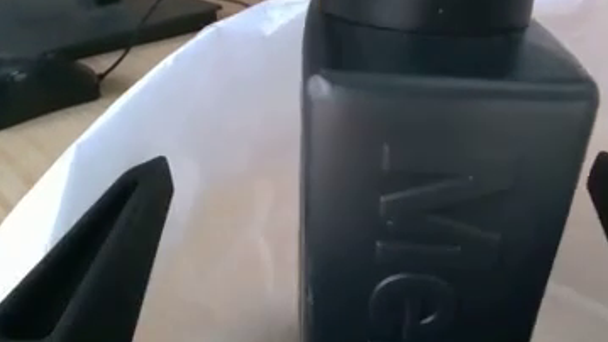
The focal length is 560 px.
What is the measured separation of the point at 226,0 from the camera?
52.9 centimetres

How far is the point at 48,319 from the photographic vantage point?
8.4 cm

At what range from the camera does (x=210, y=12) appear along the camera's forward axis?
0.491 metres

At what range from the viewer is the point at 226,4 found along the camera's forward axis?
52.8cm

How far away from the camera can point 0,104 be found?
334 mm

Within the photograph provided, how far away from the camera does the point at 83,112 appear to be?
1.174ft
